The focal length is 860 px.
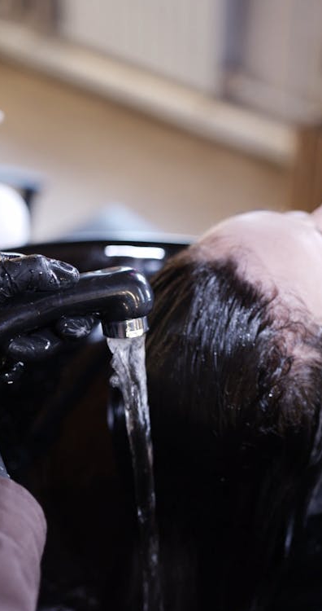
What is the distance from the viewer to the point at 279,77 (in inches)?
117

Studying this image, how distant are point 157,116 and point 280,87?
65 centimetres

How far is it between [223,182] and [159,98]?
2.32 feet

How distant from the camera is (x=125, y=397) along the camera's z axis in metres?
0.69

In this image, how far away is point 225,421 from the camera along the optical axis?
2.34 ft

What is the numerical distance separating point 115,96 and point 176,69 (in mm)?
431

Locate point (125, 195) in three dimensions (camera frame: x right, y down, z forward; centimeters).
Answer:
(-12, -37, 287)

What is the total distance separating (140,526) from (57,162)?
2474 mm

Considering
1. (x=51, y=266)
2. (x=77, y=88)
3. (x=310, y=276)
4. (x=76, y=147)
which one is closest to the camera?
(x=51, y=266)

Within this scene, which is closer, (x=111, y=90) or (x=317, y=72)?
(x=317, y=72)

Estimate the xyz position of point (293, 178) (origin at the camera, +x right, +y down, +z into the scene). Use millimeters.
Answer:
(313, -298, 2041)

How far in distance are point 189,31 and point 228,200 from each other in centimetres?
81

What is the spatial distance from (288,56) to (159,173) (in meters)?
0.57

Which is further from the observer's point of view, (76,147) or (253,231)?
(76,147)

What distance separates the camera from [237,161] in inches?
120

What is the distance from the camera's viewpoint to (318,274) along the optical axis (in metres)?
0.71

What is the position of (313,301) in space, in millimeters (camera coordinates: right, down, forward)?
(124, -3, 703)

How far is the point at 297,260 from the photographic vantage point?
72cm

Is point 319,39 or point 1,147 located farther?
point 1,147

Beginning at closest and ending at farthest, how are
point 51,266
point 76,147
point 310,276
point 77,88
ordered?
point 51,266
point 310,276
point 76,147
point 77,88

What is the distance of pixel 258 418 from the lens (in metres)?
0.71

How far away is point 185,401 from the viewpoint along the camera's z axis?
723mm

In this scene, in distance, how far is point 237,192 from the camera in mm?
2784
